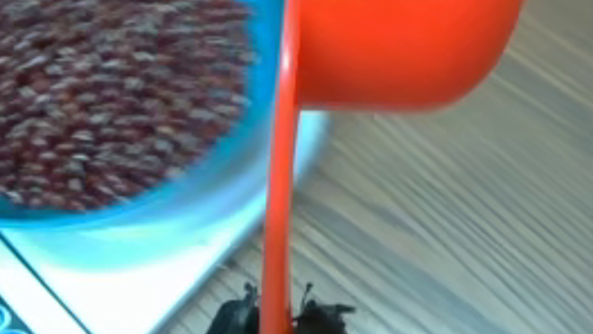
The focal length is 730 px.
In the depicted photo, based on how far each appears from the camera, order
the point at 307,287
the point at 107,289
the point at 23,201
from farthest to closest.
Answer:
1. the point at 307,287
2. the point at 107,289
3. the point at 23,201

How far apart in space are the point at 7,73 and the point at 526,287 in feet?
0.743

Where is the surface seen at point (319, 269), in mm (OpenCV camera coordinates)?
(9, 42, 314)

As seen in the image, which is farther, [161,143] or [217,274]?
[217,274]

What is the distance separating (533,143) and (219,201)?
0.475 feet

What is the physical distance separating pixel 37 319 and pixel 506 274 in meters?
0.188

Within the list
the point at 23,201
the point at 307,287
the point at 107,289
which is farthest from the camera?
the point at 307,287

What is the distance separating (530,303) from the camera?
0.308 m

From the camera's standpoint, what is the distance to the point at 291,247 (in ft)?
1.041

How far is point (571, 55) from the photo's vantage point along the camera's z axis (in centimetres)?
34.5

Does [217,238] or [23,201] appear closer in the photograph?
[23,201]

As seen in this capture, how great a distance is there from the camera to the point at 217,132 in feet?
0.939

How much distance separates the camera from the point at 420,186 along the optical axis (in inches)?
12.80

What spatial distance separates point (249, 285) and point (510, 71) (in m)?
0.156

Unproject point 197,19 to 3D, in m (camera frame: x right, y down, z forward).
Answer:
(-0.041, -0.061, 0.299)

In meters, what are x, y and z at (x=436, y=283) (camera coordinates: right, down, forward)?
(0.058, 0.047, 0.311)

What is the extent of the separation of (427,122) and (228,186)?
102 mm

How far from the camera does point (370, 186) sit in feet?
1.068

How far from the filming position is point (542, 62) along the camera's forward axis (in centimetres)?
34.4

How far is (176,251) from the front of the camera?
0.294 m

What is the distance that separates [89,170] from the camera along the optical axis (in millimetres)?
276

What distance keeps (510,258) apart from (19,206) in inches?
7.74

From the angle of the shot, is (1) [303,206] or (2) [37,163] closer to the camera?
(2) [37,163]
